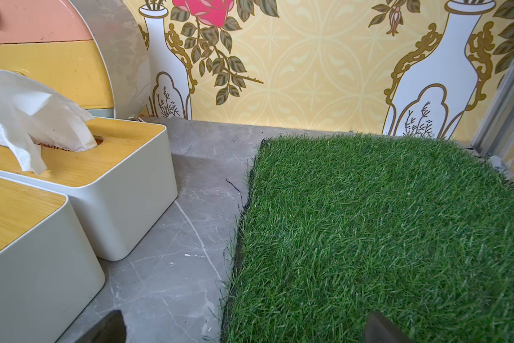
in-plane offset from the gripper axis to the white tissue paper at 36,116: left 18.2 cm / up 4.2 cm
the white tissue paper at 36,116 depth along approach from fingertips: 15.3 cm
